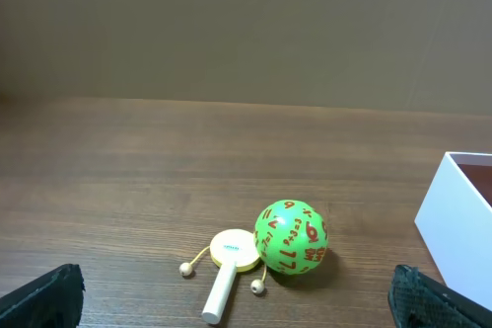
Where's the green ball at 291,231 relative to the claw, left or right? To grasp the green ball at 291,231, the jaws have to slide right.
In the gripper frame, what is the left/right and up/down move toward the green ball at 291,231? In the gripper's frame, pointing the fingers straight at the green ball at 291,231 calls for a shift of 44 mm to the right and 91 mm down.
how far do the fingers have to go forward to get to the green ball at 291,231 In the pointing direction, the distance still to close between the jaws and the green ball at 291,231 is 141 mm.
